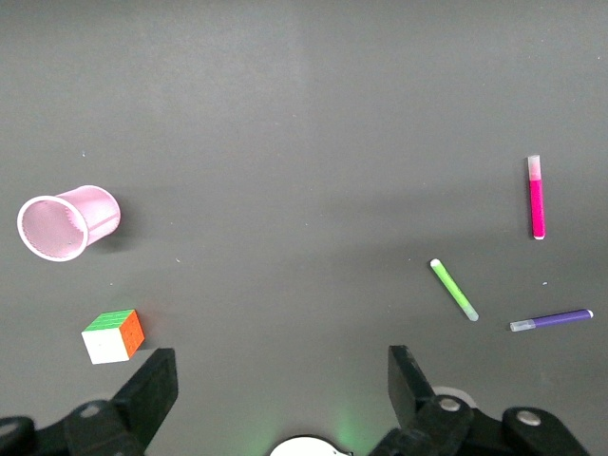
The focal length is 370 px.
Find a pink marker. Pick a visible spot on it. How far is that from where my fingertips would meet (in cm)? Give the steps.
Where the fingertips would meet: pixel (283, 371), depth ≈ 16.4 cm
Pink marker: pixel (537, 206), depth ≈ 55.7 cm
Ahead = object depth - fingertip depth = 55.7 - 16.4 = 39.3 cm
Right of the fingertips ≈ 36.2 cm
Down from the fingertips ≈ -10.1 cm
Total distance = √(ahead² + right² + down²) = √(39.3² + 36.2² + (-10.1)²) = 54.4 cm
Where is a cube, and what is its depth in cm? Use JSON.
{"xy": [112, 337], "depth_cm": 57.0}
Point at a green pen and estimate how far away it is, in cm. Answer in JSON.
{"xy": [440, 270], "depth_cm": 58.6}
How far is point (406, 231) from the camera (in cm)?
57.8
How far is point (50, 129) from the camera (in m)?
0.534
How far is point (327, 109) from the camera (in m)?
0.523
